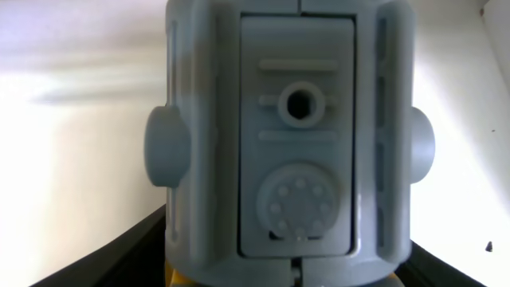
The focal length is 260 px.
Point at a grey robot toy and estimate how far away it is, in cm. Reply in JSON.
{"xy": [291, 136], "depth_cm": 5.7}
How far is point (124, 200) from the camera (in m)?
0.122
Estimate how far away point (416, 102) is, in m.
0.130
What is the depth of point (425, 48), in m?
0.139
